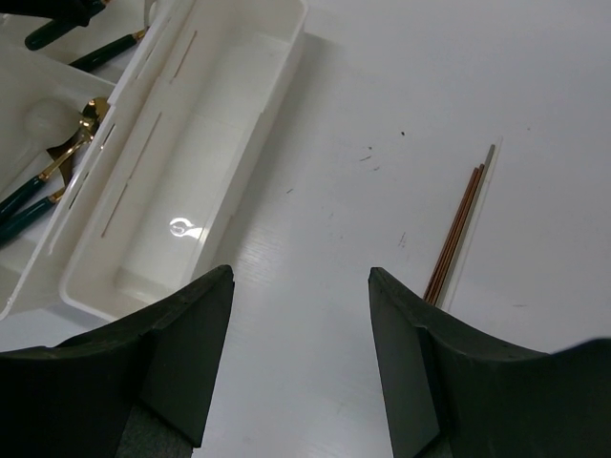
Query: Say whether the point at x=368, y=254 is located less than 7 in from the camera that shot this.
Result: No
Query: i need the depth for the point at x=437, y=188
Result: 360 mm
